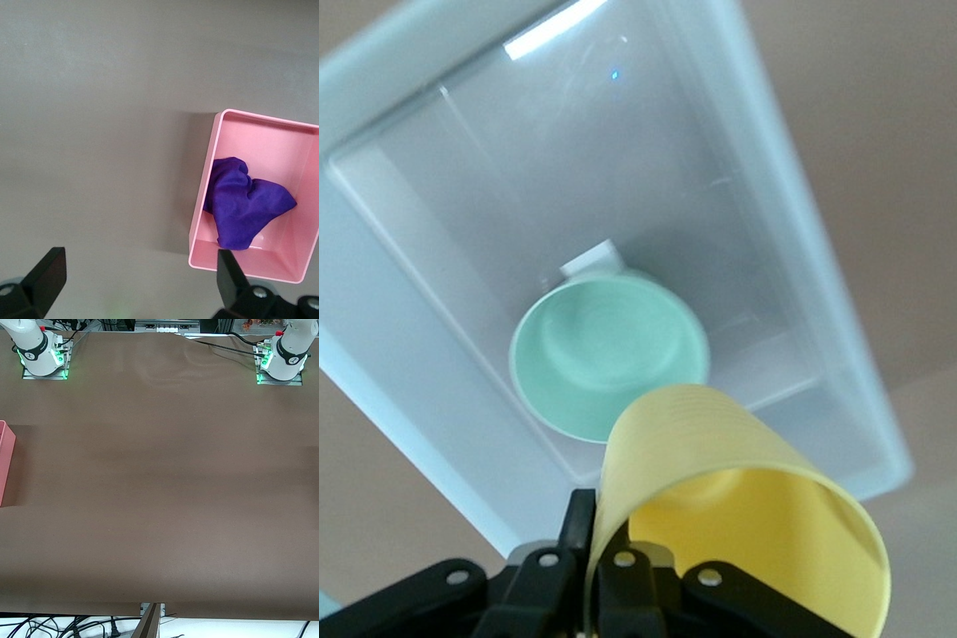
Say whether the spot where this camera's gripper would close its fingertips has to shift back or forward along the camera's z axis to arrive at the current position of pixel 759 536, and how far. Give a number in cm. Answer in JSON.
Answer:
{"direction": "forward", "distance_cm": 3.6}

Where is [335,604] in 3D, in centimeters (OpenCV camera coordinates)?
(-28.6, 26.9, 47.5)

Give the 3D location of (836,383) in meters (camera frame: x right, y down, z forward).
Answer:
(0.138, 0.045, 0.359)

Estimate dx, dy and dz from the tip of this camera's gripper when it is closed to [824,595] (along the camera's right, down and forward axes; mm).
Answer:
(73, 25, 2)

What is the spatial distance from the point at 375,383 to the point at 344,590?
0.26 meters

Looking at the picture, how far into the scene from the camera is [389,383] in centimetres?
33.1

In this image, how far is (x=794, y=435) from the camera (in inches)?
14.45

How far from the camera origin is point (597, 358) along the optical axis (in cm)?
35.8

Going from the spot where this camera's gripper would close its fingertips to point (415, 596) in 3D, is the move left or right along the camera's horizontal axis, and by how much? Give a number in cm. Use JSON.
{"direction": "left", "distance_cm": 3.2}

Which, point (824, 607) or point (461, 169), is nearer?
point (824, 607)

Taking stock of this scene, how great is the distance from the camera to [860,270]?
0.34 meters

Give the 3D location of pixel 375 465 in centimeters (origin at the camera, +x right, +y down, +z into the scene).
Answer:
(-20.7, 11.5, 39.8)

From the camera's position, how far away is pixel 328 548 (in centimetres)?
43.8

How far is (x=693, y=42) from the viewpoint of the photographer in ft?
0.90

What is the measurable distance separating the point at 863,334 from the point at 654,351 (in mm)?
145

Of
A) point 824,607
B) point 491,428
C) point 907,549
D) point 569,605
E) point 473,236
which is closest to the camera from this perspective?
point 569,605

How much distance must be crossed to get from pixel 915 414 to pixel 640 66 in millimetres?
312

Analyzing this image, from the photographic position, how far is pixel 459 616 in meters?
0.10

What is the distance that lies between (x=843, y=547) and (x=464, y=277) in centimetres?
26.7

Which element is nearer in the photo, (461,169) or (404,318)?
(461,169)

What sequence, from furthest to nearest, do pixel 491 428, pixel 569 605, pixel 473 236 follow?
pixel 491 428, pixel 473 236, pixel 569 605

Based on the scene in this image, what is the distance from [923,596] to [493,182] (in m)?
0.50

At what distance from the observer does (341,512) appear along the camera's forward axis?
0.42m

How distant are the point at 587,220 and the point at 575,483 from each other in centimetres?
22.0

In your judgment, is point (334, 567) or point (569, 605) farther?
point (334, 567)

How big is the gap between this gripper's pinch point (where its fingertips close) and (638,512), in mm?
61

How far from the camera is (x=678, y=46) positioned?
0.28 m
